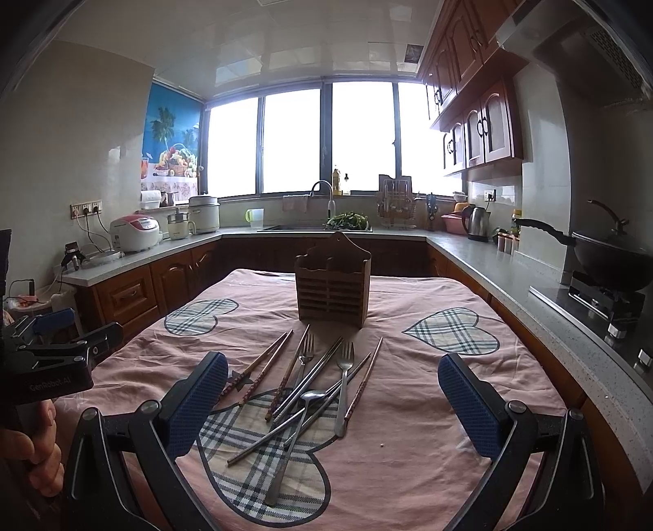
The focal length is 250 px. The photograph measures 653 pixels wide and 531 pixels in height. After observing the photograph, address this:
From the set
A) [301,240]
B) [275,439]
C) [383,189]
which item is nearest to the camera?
[275,439]

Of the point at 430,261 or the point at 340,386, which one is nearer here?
the point at 340,386

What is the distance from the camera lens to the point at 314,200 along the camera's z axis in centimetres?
204.8

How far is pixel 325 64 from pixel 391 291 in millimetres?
2130

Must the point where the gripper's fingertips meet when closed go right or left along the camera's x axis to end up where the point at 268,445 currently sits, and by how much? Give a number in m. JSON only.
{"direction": "left", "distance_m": 0.072}

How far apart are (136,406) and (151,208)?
185.3cm

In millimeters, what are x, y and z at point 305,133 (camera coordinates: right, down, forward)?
(-256, -1401, 2099)

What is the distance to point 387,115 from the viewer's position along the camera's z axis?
193.9 cm

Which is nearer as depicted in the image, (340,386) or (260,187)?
(340,386)

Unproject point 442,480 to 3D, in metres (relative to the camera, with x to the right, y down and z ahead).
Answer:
(0.111, 0.199, 0.174)

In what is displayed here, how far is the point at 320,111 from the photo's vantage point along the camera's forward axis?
1995mm

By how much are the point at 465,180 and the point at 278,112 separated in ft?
6.290

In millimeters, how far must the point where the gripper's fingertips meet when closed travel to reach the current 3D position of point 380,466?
180

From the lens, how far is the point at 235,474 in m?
0.186

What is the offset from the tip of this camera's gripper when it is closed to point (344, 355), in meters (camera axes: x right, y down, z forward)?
(0.020, 0.089, 0.282)

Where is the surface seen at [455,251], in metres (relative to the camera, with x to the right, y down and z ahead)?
(0.557, -0.129, 1.034)

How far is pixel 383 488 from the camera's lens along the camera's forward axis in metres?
0.177

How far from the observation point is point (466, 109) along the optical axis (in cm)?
115.0

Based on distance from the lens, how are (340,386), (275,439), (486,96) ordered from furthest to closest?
(486,96)
(340,386)
(275,439)

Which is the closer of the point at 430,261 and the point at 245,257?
the point at 430,261

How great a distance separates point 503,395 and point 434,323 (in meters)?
0.253

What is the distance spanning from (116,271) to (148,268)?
217 millimetres

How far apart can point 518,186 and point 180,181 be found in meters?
2.751

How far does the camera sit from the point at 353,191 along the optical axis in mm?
2144

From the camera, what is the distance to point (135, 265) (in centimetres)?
93.1

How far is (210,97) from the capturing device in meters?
1.981

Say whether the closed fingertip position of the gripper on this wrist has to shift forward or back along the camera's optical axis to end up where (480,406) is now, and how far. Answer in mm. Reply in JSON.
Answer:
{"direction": "back", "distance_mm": 61}
